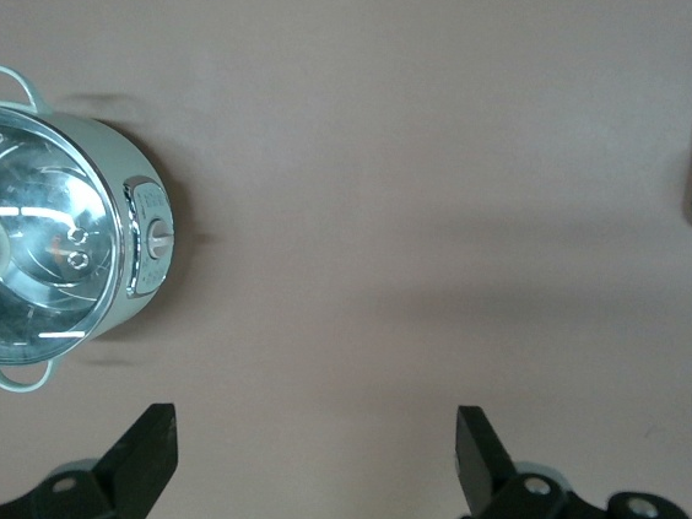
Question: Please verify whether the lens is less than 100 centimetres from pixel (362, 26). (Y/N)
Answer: Y

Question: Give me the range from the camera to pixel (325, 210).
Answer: 55.3 centimetres

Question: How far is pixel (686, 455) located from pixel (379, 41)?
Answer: 62.5 centimetres

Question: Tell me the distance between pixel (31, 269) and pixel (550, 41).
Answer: 60.8 centimetres

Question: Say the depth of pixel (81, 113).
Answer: 54.3 centimetres

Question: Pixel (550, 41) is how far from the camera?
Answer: 51.2 centimetres

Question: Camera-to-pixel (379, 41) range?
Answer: 51.8 centimetres

